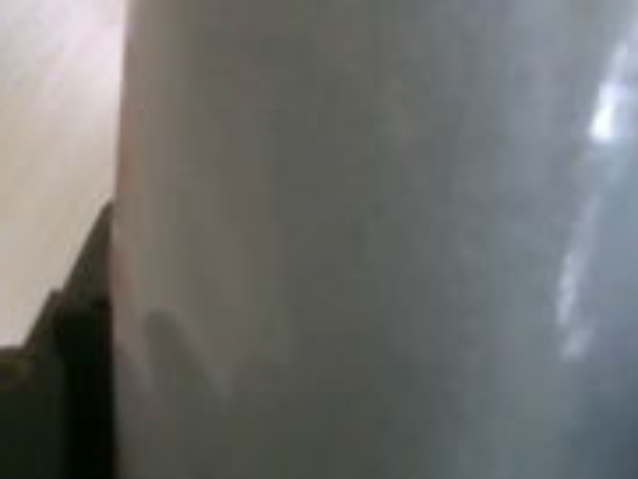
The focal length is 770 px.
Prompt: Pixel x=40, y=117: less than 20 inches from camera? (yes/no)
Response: Yes.

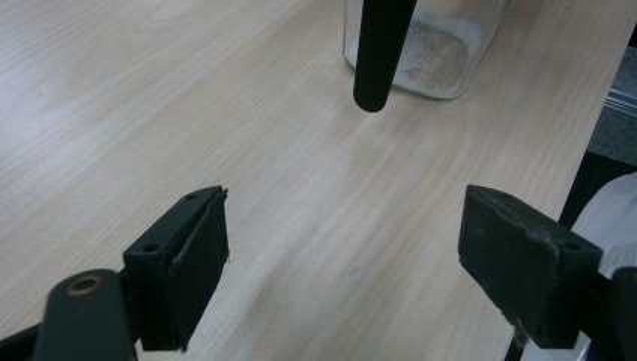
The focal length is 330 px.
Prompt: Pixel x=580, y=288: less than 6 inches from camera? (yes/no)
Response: Yes.

